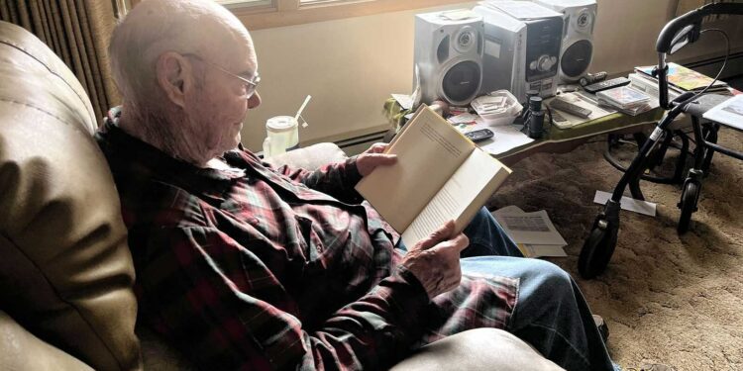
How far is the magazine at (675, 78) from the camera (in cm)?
227.0
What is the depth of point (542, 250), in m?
2.22
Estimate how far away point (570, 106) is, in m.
2.16
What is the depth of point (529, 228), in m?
2.32
